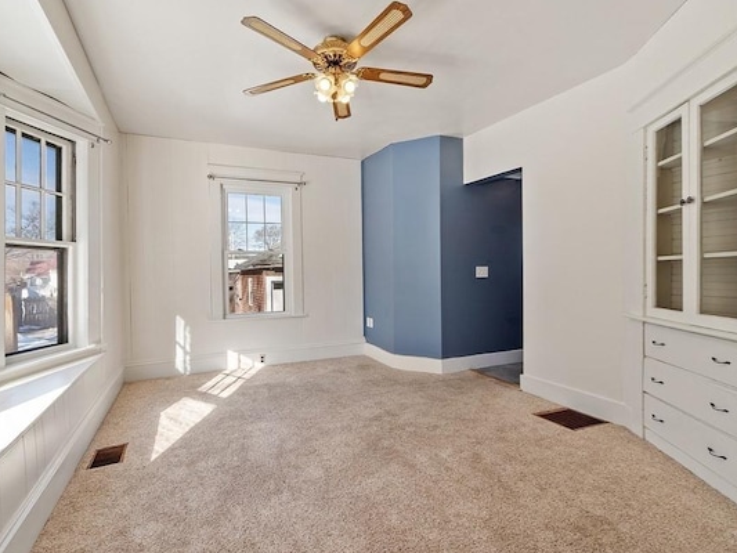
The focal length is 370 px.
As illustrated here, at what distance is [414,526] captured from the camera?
1584mm

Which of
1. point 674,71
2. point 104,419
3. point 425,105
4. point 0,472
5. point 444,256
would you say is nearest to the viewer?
point 0,472

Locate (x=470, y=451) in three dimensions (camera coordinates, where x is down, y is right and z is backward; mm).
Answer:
(1052, 613, -2243)

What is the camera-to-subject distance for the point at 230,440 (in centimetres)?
240

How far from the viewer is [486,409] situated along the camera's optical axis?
9.59 feet

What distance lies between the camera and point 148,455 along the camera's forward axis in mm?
2187

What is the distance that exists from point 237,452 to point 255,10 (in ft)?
8.34

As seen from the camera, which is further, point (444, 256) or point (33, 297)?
point (444, 256)

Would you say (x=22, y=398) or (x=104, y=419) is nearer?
(x=22, y=398)

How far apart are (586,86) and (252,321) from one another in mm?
3878

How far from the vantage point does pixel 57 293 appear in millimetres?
2609

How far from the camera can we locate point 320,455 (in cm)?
220

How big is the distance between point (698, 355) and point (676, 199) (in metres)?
0.91

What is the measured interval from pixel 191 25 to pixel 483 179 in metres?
2.87

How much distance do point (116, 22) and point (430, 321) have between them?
3.48 metres

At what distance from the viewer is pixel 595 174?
9.03 feet

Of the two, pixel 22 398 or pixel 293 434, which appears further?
pixel 293 434

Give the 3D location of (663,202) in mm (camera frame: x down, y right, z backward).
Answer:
(-461, 1826, -2324)

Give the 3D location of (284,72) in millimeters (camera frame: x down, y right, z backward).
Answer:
(-1469, -611, -2623)

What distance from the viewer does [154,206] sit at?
3.84 m

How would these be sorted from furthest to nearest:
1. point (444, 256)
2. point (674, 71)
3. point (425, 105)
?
point (444, 256), point (425, 105), point (674, 71)

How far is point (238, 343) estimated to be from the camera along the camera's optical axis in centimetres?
422

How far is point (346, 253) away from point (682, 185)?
11.0ft
